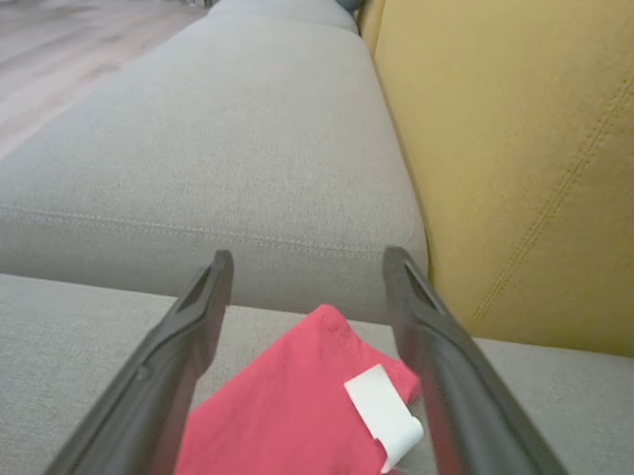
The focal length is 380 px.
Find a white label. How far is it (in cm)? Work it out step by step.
Position in the image: (381, 407)
Edges: (366, 426), (408, 407)
Apparent size = √((408 − 366)² + (426 − 407)²) = 46 px
Real size ≈ 2.6 cm
Distance from the camera = focal length × real size / apparent size = 380 × 2.6 / 46 = 21.5 cm
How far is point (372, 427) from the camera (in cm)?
20.2
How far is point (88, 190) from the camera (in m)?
0.416
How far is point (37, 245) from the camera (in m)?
0.404
